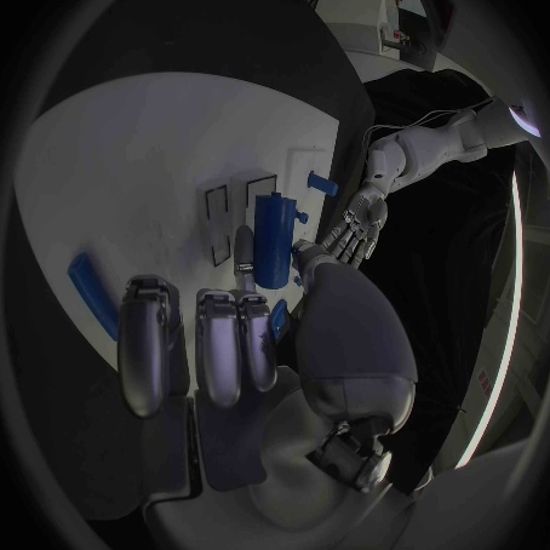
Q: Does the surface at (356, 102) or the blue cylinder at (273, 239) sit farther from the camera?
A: That would be the surface at (356, 102).
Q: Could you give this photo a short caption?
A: A robotic hand reaches over a white table holding blue parts.
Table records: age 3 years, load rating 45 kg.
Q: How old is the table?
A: 3 years
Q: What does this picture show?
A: A dim, wide-angle view shows a robotic hand in the foreground over a white table with several blue objects, with another robotic arm and hand at the right against black cloth.
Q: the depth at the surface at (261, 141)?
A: Roughly 13.0cm from the viewpoint.
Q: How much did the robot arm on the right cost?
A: Can't tell from the photo.
